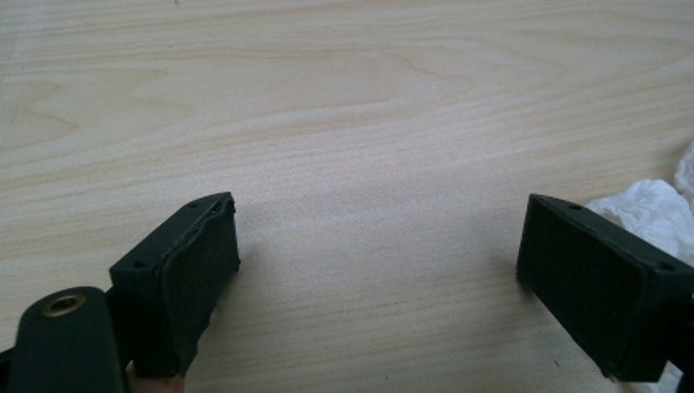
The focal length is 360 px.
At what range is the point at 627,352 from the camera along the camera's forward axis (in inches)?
2.45

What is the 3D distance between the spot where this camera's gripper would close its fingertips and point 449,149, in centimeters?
3.5

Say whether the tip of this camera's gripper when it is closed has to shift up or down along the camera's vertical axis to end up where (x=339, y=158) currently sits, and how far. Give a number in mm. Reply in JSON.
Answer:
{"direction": "up", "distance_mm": 20}

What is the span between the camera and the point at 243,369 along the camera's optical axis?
90 millimetres

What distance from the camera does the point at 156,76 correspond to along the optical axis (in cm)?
13.7

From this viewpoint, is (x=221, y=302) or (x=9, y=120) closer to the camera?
(x=221, y=302)

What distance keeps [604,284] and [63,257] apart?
0.137 m

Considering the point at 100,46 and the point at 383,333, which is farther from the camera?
the point at 100,46

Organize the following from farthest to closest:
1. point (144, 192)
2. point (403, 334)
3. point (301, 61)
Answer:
point (301, 61), point (144, 192), point (403, 334)

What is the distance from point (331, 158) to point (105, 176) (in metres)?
0.075

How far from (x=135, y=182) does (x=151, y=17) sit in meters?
0.085

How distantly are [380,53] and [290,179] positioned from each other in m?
0.067

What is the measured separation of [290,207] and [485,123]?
2.93 inches

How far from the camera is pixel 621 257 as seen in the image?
0.205 ft

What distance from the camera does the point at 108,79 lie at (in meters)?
0.137

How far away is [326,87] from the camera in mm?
134

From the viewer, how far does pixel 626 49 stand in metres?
0.144

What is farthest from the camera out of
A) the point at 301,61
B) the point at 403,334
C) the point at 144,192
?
the point at 301,61

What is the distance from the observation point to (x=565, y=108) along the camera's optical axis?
5.09 inches

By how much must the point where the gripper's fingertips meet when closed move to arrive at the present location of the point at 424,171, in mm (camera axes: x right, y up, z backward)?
(16, 16, -3)

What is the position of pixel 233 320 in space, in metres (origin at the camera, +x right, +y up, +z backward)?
(-0.031, -0.033, -0.095)

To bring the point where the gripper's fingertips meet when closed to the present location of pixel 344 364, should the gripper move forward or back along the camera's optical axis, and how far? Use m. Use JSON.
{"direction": "back", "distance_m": 0.023}

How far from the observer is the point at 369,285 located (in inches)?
3.91

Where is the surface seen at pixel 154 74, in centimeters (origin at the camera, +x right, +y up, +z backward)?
(-7.5, 4.8, -13.8)

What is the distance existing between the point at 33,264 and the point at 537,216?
0.138 m

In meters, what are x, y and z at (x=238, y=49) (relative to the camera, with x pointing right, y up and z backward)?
(-0.044, 0.060, -0.144)

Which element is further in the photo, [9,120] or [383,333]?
[9,120]
